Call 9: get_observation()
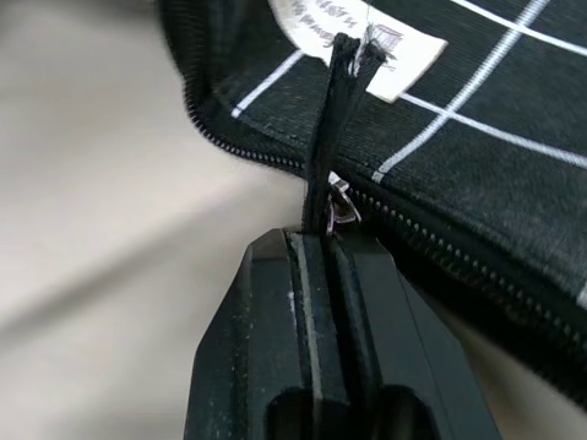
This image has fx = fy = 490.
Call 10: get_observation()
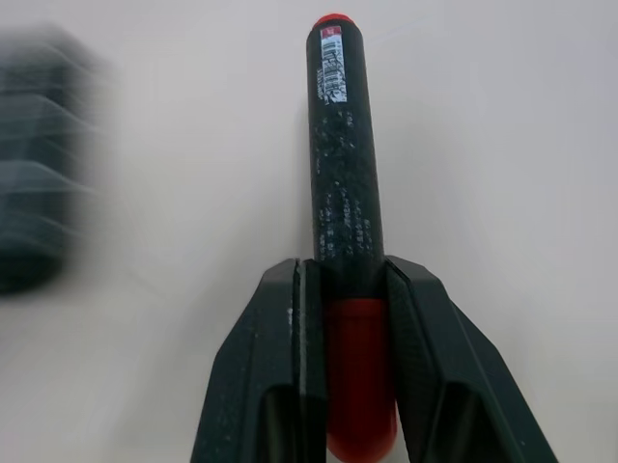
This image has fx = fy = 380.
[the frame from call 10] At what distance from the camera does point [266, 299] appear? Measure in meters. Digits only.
0.072
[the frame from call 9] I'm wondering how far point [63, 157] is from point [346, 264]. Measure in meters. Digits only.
0.076
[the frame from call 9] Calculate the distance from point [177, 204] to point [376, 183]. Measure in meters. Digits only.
0.044
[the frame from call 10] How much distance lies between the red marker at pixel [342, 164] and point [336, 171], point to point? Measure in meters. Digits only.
0.002
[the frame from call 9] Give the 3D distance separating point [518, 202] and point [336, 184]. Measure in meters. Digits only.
0.032
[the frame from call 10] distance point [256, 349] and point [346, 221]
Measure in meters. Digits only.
0.037
